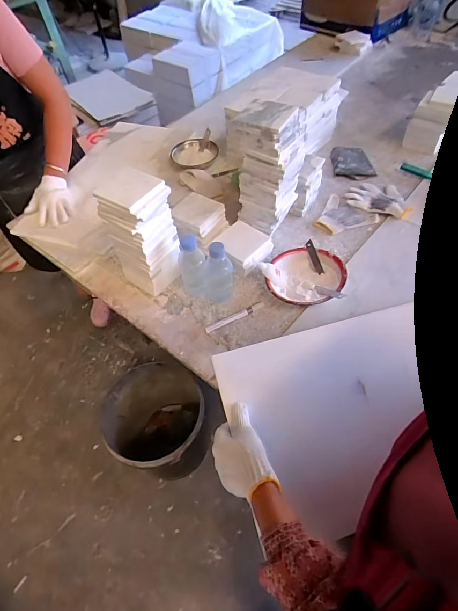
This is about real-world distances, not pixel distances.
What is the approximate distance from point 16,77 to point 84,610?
1.646 metres

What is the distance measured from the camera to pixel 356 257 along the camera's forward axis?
2.963 feet

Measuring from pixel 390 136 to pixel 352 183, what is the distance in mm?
308

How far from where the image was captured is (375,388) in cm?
61.5

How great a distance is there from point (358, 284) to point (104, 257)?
0.652m

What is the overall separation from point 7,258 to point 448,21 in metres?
2.560

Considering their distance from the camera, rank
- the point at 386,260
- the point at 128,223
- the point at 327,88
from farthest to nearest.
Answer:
the point at 327,88 → the point at 386,260 → the point at 128,223

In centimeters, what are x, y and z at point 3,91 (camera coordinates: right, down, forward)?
(-61.9, -58.8, 100.2)

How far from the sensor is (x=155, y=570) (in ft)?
4.121

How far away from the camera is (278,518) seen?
1.416 feet

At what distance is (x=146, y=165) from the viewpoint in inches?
48.02

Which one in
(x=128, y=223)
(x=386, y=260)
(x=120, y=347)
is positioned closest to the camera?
(x=128, y=223)

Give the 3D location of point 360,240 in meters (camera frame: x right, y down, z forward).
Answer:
(0.342, -0.169, 0.948)

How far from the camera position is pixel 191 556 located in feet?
4.188

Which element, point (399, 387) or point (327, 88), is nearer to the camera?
point (399, 387)

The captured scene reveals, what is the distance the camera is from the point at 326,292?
0.791 m

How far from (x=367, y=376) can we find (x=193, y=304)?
419mm

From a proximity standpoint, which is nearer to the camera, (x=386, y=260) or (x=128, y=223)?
(x=128, y=223)

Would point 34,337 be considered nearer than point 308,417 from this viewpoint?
No

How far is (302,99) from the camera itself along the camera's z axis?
1.120 metres

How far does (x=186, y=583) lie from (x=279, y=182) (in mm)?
1306

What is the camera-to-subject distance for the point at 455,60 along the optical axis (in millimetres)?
1522

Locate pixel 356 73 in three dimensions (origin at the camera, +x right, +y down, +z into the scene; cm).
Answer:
(53.5, -97.0, 152.6)
